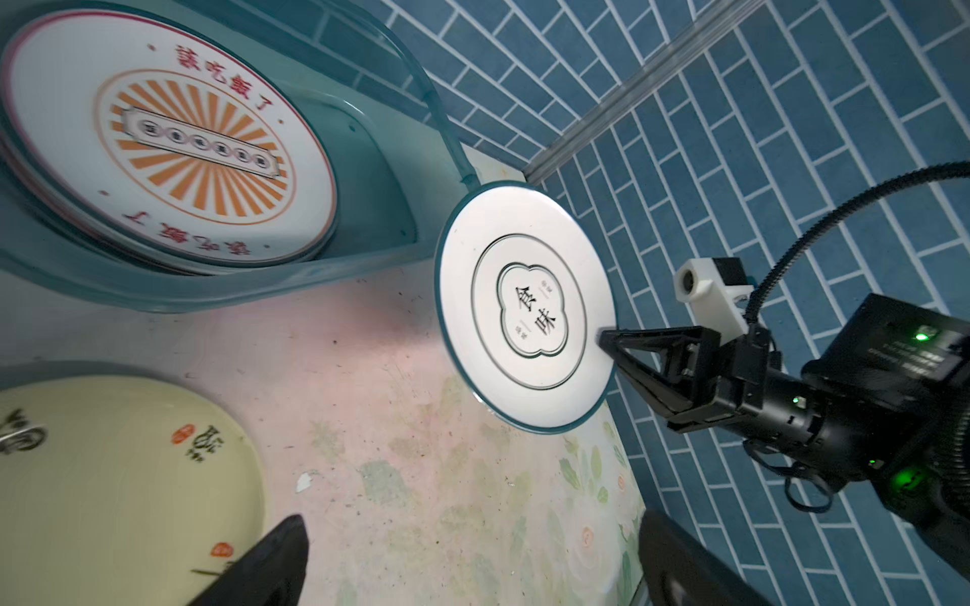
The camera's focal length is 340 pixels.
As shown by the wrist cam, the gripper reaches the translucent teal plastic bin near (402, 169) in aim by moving up.
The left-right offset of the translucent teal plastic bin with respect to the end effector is 0.09 m to the left.
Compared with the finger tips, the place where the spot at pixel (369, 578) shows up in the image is lower.
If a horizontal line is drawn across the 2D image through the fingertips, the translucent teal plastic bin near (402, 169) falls above it.
